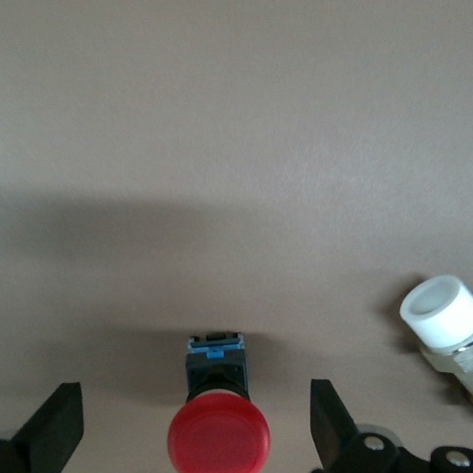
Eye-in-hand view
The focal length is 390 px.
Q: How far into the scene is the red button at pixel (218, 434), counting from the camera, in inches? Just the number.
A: 6
